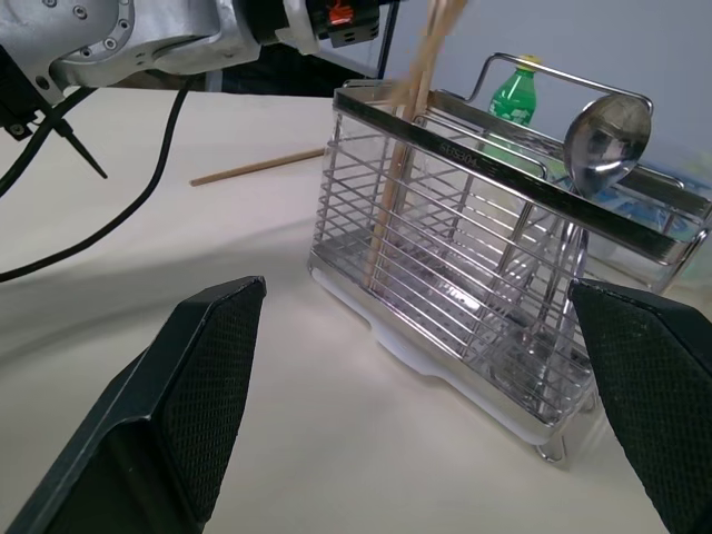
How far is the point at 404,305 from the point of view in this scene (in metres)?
0.28

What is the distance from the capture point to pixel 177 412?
61 mm

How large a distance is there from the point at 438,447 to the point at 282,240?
22.1 centimetres

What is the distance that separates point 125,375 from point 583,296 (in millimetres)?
89

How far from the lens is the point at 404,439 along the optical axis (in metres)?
0.24

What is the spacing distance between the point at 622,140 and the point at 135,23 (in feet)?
0.83

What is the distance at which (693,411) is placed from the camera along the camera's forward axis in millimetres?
64

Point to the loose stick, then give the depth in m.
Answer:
(263,167), 0.511 m

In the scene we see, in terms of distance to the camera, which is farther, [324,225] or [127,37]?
[324,225]

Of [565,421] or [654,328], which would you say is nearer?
[654,328]

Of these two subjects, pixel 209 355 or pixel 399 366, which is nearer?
pixel 209 355

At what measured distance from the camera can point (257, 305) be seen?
0.322ft

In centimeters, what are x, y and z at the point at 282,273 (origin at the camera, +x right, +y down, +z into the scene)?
(-5.5, 0.6, 35.2)

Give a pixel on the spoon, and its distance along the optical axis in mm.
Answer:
(605,132), 228 mm

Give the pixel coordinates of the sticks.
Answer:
(417,89)

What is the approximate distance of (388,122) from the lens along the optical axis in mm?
243

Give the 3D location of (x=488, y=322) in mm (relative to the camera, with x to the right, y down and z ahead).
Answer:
(76, 31, 245)

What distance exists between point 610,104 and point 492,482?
0.20 metres

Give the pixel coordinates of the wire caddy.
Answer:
(490,289)

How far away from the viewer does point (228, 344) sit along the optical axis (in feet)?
0.26

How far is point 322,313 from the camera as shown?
1.047 feet
